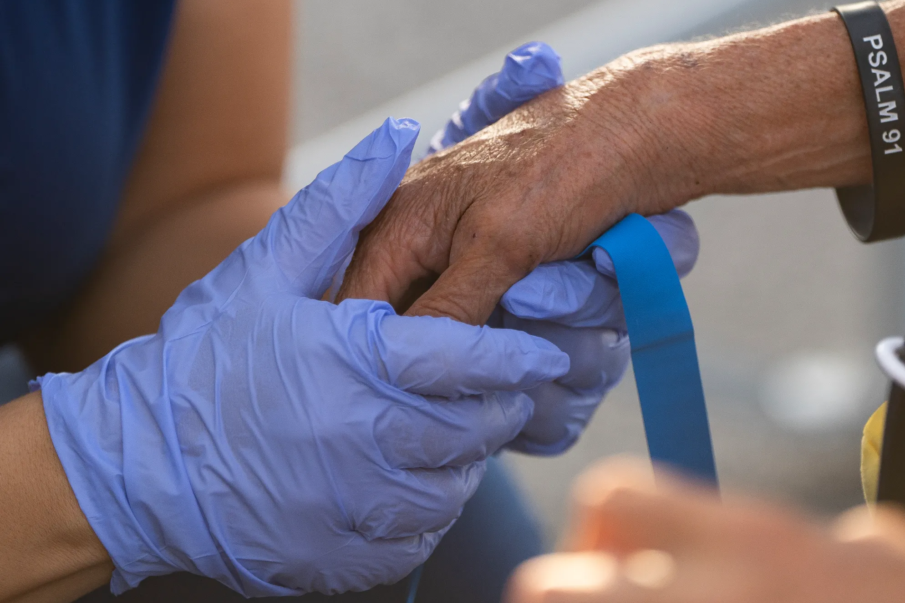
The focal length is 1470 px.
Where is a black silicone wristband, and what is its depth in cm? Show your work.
Pixel: (883, 129)
Endpoints: (872, 1), (887, 236)
Span in pixels = sqrt((887 - 872)**2 + (236 - 1)**2) = 235 px
Real span ~ 7.6 cm
Distance = focal length * real span / span in pixels = 1470 * 7.6 / 235 = 47.5 cm
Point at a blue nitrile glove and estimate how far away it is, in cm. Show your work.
Pixel: (292, 412)
Endpoints: (86, 513), (523, 334)
Span in pixels = sqrt((523 - 86)**2 + (513 - 334)**2) = 472 px
Real span ~ 13.9 cm
Distance = focal length * real span / span in pixels = 1470 * 13.9 / 472 = 43.3 cm
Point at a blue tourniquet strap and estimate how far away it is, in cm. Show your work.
Pixel: (661, 347)
Endpoints: (631, 214), (694, 476)
Span in pixels = sqrt((694 - 631)**2 + (476 - 214)**2) = 269 px
Real span ~ 8.3 cm
Distance = focal length * real span / span in pixels = 1470 * 8.3 / 269 = 45.4 cm
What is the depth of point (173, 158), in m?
0.60
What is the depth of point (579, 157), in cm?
47.0
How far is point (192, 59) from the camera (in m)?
0.59
